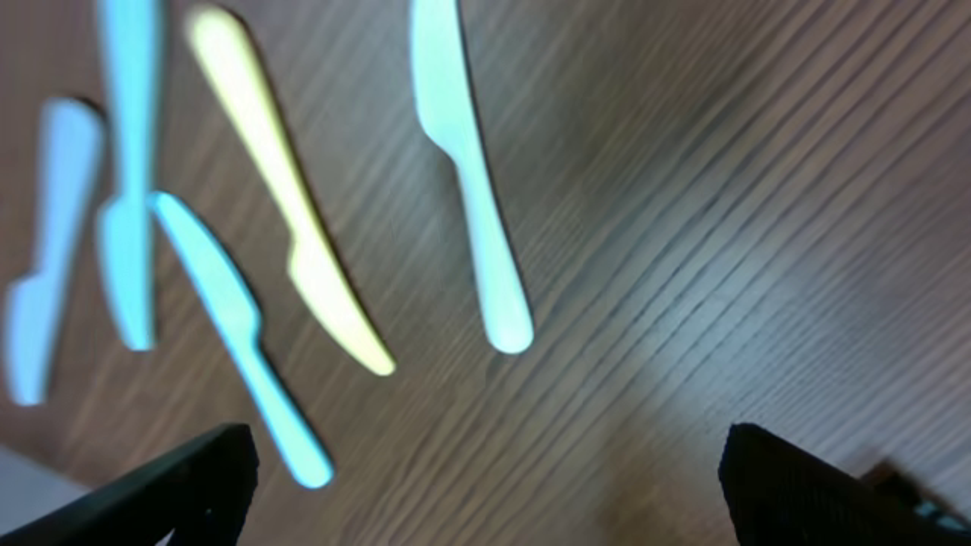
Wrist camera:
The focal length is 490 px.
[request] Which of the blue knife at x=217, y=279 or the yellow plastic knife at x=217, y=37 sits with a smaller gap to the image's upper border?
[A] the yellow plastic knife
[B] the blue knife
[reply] [A] the yellow plastic knife
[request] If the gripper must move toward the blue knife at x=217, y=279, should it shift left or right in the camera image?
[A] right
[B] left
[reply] [B] left
